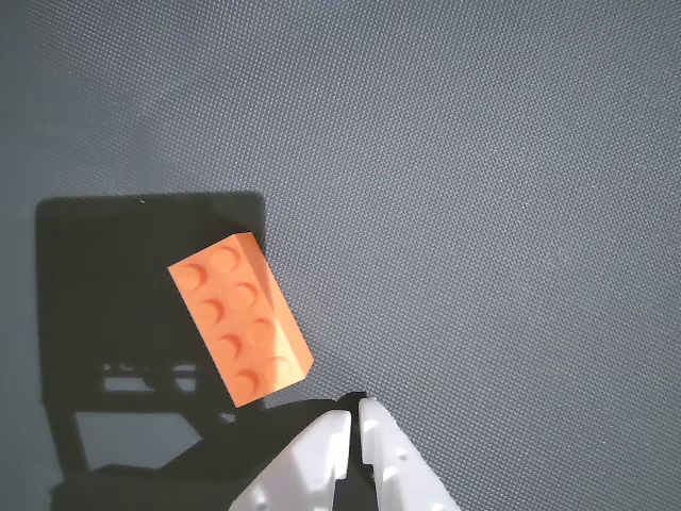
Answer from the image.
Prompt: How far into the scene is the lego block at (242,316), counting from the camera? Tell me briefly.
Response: Estimated at 3.0 in.

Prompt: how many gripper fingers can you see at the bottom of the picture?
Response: there are two gripper fingers.

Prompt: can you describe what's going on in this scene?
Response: an orange toy brick with round studs on top is lying on a grey textured surface. the white fingers of a gripper come in from the bottom edge, close to the brick. a dark shadow falls across the left side of the surface.

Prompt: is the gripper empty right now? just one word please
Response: yes

